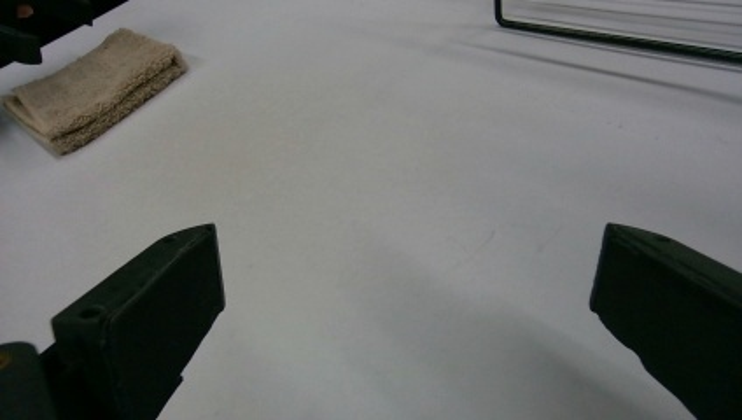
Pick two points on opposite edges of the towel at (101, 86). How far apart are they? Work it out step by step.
Actual size ≈ 13.0 cm
Edges: (28, 128), (174, 45)
Size in pixels = √((174 - 28)² + (128 - 45)²) = 168 px
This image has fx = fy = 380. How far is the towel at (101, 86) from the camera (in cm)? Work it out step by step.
Depth = focal length × actual size / size in pixels = 380 × 13.0 / 168 = 29.4 cm
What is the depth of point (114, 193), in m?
0.243
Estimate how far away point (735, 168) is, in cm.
14.4
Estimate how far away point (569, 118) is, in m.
0.182
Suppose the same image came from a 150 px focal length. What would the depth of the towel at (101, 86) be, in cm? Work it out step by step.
Depth = focal length × actual size / size in pixels = 150 × 13.0 / 168 = 11.6 cm
